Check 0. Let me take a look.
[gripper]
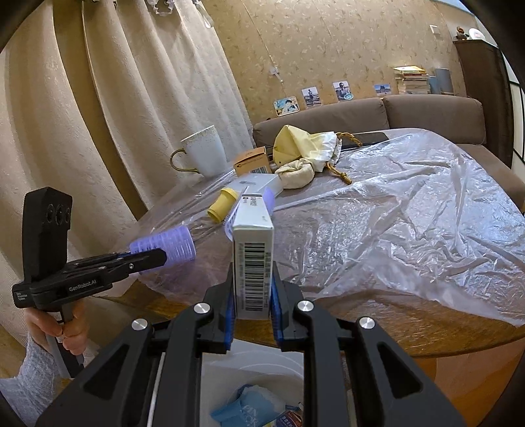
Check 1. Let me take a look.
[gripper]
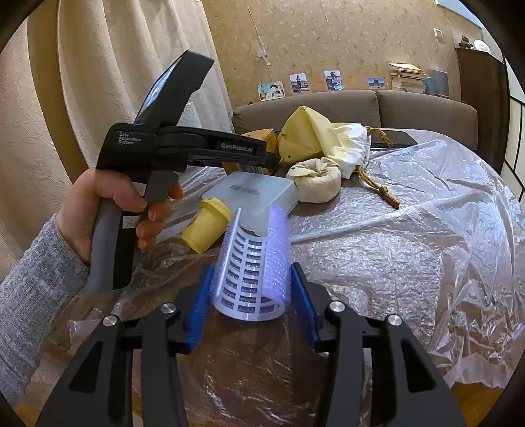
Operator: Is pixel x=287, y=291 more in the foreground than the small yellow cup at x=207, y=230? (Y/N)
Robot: Y
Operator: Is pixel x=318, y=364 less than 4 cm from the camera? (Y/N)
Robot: N
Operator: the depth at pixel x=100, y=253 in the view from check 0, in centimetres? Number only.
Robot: 41.6
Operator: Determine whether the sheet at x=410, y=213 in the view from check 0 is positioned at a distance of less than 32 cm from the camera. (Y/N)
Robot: Y
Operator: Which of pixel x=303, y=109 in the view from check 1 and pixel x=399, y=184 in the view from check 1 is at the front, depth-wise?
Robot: pixel x=399, y=184 in the view from check 1
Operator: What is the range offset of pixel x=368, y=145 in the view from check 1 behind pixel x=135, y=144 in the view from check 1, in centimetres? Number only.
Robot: 11.0
